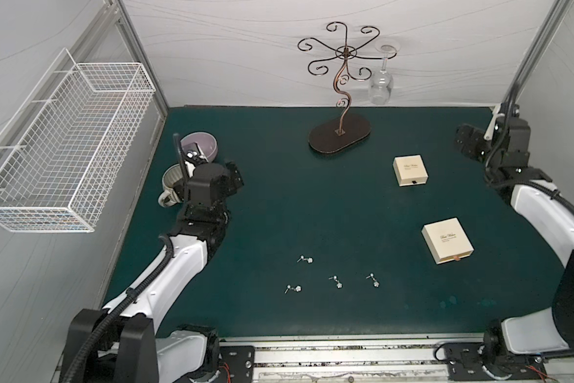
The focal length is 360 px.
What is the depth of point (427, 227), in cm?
92.8
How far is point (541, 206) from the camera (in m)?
0.564
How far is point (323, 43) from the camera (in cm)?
95.7
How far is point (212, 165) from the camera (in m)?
0.682
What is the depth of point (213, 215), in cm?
65.5
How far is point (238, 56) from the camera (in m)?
1.091
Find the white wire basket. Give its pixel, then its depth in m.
(99, 113), 0.783 m
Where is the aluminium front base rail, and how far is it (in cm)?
(410, 363), 76.7 cm
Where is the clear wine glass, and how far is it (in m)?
(382, 82), 0.983 m
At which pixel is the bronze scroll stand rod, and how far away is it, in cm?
(348, 104), 107.3 cm
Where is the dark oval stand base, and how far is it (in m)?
(331, 135), 1.143 m
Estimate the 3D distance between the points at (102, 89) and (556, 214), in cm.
93.4
